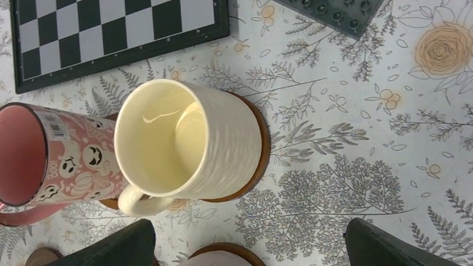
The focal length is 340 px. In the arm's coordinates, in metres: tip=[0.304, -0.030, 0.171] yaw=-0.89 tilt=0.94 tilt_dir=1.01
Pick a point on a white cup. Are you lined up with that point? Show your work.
White cup: pixel (187, 129)
Where the gripper would land if lowered straight down: (328, 203)
Gap right in the image ~ -0.129 m
Gap up in the image ~ 0.071 m
Image right, in the arm's axes = (cos(yaw), sin(yaw)) = (cos(-0.89), sin(-0.89)) = (0.629, -0.777)
Image up, in the arm's axes = (-sin(yaw), cos(yaw)) = (0.777, 0.629)
Move = gap right * image right + gap up * image up = -0.129 * (0.629, -0.777) + 0.071 * (0.777, 0.629) = (-0.026, 0.145) m
New position = tip + move = (0.304, -0.030) + (-0.026, 0.145) = (0.278, 0.115) m
Length of the move = sqrt((-0.026)**2 + 0.145**2) = 0.147 m
Lined up (within 0.02 m)? 0.147 >= 0.02, so no
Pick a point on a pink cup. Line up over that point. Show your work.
Pink cup: pixel (51, 167)
Where the gripper would land if lowered straight down: (328, 203)
Gap right in the image ~ -0.190 m
Gap up in the image ~ 0.031 m
Image right, in the arm's axes = (cos(yaw), sin(yaw)) = (cos(-0.89), sin(-0.89)) = (0.629, -0.777)
Image up, in the arm's axes = (-sin(yaw), cos(yaw)) = (0.777, 0.629)
Move = gap right * image right + gap up * image up = -0.190 * (0.629, -0.777) + 0.031 * (0.777, 0.629) = (-0.095, 0.167) m
New position = tip + move = (0.304, -0.030) + (-0.095, 0.167) = (0.209, 0.137) m
Length of the move = sqrt((-0.095)**2 + 0.167**2) = 0.192 m
Lined up before moving (within 0.02 m)? 0.192 >= 0.02, so no
